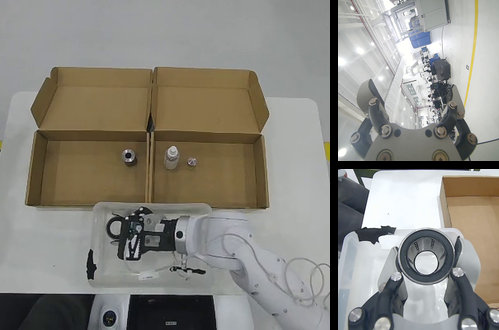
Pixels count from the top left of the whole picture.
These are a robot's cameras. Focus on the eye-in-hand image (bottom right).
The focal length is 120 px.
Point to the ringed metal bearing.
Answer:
(426,245)

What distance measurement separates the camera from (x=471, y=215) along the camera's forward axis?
1.046ft

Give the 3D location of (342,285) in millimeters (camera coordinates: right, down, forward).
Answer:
(-111, 53, 177)

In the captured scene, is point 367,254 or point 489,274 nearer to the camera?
point 489,274

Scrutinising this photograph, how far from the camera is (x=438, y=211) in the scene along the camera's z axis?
1.102 feet

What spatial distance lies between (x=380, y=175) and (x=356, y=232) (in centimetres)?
31.1

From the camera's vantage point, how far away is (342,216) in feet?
1.43

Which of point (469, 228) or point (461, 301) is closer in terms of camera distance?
point (461, 301)

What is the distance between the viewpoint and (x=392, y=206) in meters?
0.35

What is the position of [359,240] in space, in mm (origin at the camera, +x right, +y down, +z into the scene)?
(-105, -16, 216)

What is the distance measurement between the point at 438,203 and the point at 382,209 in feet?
0.55

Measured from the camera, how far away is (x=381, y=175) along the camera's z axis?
408 millimetres

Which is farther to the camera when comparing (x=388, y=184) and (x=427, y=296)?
(x=388, y=184)

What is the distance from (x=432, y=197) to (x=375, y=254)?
9.48 inches

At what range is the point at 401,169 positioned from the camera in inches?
27.71

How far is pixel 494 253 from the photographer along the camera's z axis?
0.27 meters

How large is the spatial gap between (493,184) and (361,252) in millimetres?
409

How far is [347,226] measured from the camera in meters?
0.45
